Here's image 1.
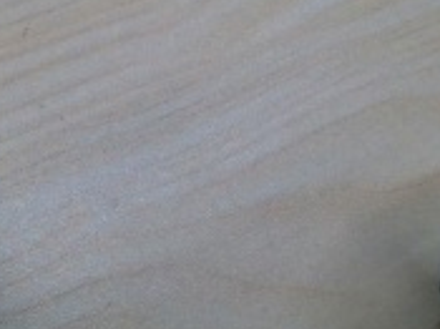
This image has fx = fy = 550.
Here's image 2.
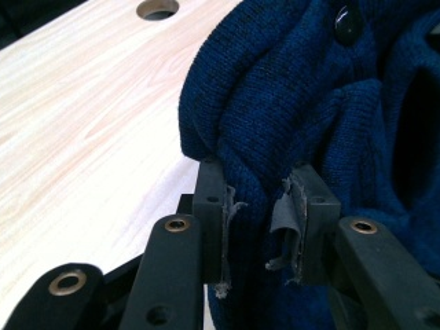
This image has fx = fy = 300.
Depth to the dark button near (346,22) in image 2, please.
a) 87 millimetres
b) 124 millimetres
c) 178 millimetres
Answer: b
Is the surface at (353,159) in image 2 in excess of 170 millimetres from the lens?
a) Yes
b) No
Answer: b
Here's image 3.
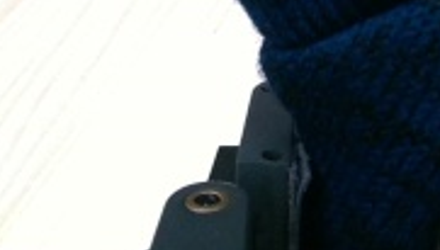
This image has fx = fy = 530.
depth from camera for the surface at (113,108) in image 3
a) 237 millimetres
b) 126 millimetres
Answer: a
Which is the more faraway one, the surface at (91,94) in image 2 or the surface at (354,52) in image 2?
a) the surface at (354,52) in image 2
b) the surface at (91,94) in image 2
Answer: b
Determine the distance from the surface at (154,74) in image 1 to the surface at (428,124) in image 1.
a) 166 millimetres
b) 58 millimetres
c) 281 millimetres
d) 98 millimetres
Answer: b
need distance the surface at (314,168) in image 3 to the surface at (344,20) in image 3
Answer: 25 millimetres
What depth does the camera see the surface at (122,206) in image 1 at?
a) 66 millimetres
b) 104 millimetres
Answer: b
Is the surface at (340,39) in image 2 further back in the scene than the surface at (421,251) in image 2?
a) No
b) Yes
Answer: a
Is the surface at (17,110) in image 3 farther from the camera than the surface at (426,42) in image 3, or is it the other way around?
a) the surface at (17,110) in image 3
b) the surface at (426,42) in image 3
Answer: a
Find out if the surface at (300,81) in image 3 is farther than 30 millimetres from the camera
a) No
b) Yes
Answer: b
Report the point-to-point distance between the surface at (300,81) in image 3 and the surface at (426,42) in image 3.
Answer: 17 millimetres
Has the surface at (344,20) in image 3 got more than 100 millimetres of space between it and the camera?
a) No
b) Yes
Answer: a
